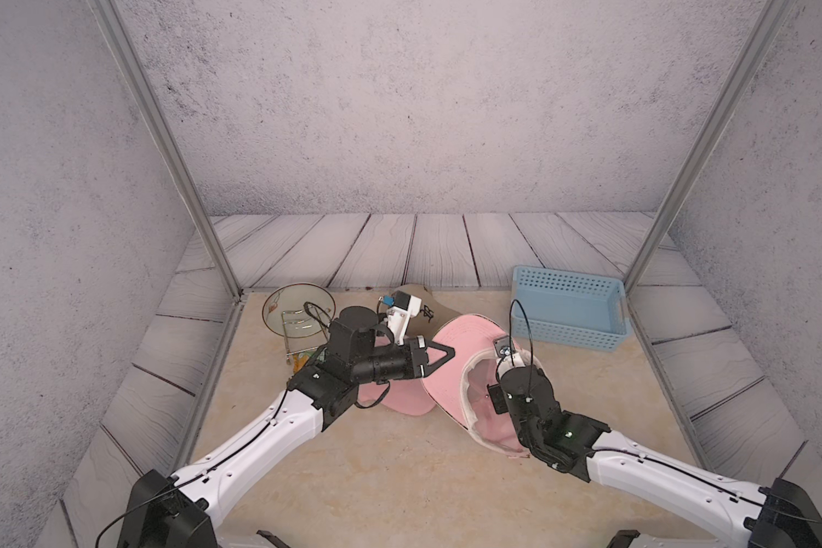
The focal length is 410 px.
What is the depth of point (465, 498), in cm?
85.0
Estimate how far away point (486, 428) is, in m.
0.786
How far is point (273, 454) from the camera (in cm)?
49.6
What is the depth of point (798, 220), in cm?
71.9
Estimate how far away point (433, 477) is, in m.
0.878
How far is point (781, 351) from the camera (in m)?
0.757
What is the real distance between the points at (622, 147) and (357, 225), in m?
0.659
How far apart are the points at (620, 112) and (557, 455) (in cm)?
75.1
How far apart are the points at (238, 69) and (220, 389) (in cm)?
71.7
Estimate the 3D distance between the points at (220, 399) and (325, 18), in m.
0.842
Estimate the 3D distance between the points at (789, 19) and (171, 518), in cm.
123.8
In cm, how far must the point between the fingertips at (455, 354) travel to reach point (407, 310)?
11.6
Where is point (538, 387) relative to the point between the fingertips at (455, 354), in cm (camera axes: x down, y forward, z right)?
3.6, -13.0, 10.4
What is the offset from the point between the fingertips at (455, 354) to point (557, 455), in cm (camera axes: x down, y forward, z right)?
12.9, -13.8, 12.7
